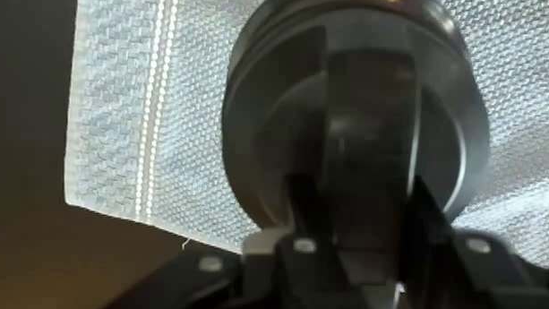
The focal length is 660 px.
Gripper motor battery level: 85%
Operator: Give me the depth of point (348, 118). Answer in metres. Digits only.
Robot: 0.152
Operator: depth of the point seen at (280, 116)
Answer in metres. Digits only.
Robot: 0.175
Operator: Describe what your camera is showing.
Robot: A dark, shiny, rounded object sits over a pale woven cloth with a stitched band near its edge, with black gripper parts at the bottom of the view and a dark brown surface beyond the cloth.
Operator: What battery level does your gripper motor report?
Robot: 85%
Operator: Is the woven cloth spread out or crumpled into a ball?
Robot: The cloth is spread out.
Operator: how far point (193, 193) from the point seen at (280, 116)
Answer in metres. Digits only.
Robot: 0.299
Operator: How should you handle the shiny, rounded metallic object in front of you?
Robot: Grip it firmly but gently, since its smooth surface could slip.
